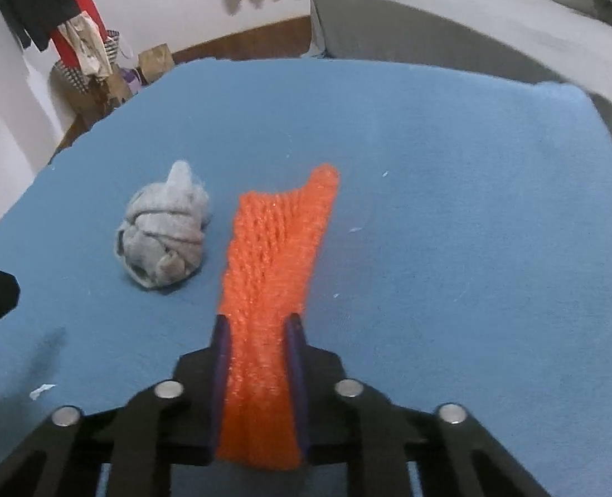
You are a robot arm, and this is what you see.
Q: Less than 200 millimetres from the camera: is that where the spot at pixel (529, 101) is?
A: no
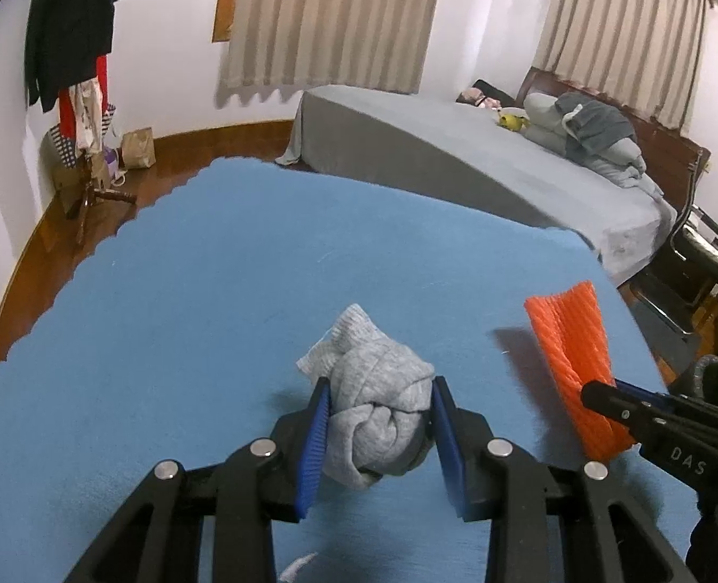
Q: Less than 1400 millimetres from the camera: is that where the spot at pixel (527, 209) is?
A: yes
